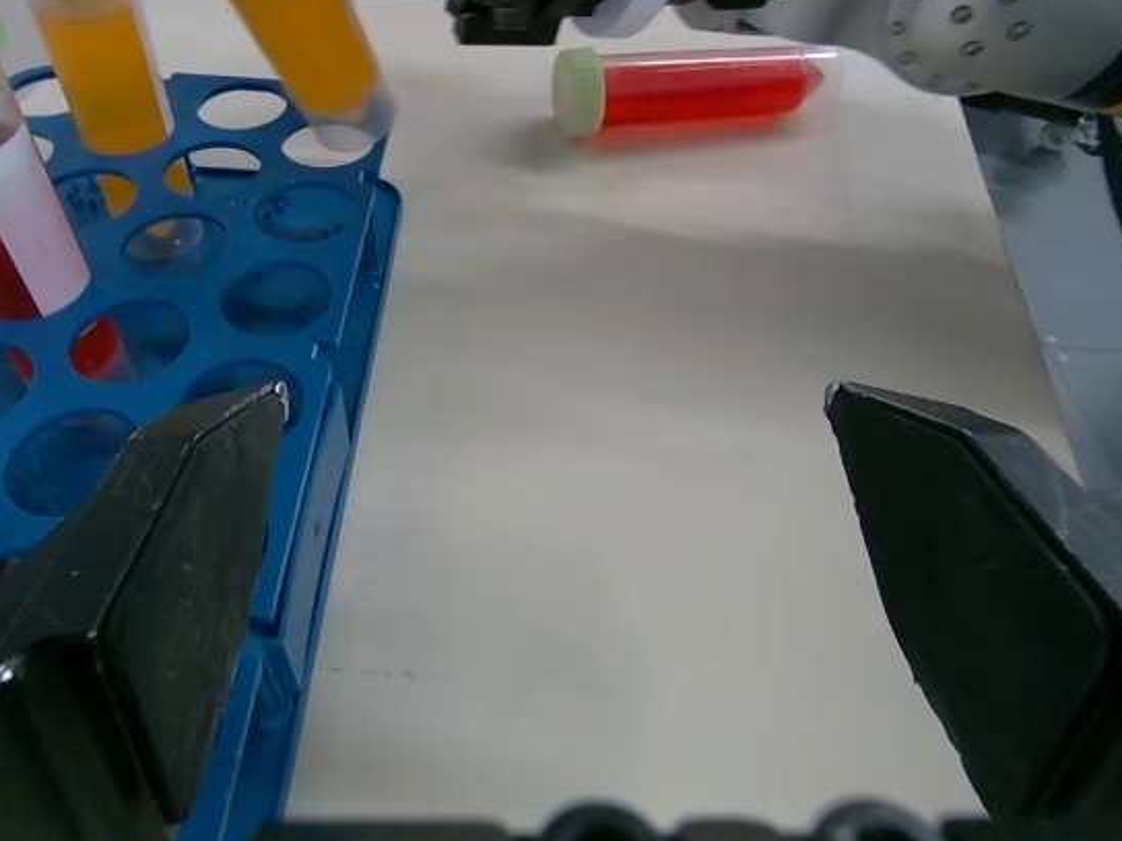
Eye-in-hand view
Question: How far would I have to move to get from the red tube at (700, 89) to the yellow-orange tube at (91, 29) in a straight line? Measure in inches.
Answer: 8.6

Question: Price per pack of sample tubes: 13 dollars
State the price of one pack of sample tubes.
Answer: 13 dollars.

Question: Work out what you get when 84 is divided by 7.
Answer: 84 divided by 7 is 12.

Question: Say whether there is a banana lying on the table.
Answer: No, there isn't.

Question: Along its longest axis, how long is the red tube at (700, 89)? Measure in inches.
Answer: 4.2

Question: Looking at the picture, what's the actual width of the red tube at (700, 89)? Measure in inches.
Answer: 1.2

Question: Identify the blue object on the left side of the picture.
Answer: It is a plastic rack with round holes for holding tubes.

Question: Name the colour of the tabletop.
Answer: White or off-white.

